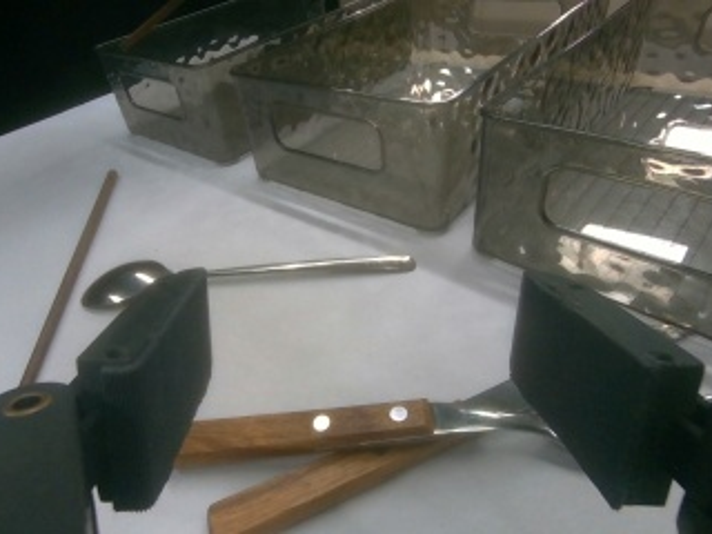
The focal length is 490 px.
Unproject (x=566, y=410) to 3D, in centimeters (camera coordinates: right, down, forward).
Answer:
(3.7, 2.5, 8.8)

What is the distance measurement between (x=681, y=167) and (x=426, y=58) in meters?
0.362

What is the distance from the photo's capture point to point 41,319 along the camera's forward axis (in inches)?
9.81

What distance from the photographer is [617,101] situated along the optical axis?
38.3 centimetres

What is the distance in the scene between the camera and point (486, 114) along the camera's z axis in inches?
8.34

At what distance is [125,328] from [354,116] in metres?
0.207

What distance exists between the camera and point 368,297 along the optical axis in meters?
0.244

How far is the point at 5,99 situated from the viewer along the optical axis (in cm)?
52.1

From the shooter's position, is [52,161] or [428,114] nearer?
[428,114]

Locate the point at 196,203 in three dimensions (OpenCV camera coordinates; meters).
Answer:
(-0.111, -0.044, 0.329)

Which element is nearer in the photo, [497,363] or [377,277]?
[497,363]

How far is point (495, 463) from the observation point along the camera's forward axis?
0.569 ft

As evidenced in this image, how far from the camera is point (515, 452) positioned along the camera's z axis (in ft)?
0.577

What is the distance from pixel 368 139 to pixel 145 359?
0.760ft

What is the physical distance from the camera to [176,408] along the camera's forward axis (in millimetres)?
76

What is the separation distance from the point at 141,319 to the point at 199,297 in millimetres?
14

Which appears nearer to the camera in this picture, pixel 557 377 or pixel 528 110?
pixel 557 377
